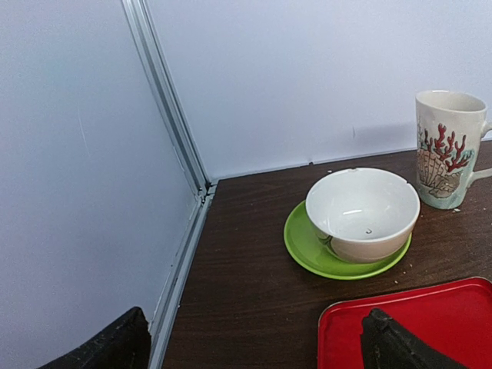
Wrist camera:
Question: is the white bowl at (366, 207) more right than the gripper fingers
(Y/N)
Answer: Y

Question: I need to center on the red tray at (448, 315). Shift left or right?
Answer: right

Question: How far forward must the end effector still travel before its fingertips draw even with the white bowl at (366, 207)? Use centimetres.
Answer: 19.0 cm

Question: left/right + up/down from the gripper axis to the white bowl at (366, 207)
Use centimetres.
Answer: 13.2 cm right and 4.8 cm down

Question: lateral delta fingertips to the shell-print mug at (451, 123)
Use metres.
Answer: 0.209 m right

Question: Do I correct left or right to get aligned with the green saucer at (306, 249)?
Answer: right

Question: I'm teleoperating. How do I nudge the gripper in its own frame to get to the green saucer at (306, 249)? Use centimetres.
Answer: 5.8 cm right, 8.8 cm down and 16.8 cm forward

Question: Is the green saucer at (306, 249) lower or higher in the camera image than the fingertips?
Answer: higher

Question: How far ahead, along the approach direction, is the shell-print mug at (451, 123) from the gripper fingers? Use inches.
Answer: 6.4 in

